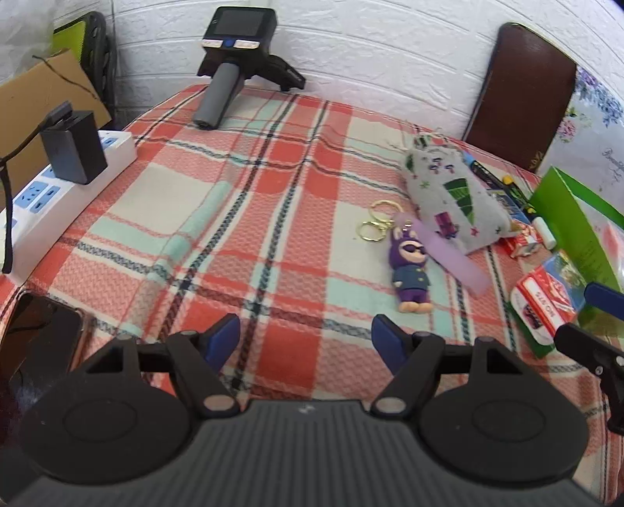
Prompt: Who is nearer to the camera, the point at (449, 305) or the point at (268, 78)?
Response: The point at (449, 305) is closest.

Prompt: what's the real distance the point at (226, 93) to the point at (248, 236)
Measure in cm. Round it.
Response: Roughly 21 cm.

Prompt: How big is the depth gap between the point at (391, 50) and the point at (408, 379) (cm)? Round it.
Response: Roughly 28 cm farther from the camera.

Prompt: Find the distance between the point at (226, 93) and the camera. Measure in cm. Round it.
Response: 30 cm from the camera.

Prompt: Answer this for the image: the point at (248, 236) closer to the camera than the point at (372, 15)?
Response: Yep

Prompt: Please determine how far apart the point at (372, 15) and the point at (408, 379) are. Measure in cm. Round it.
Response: Just about 47 cm.

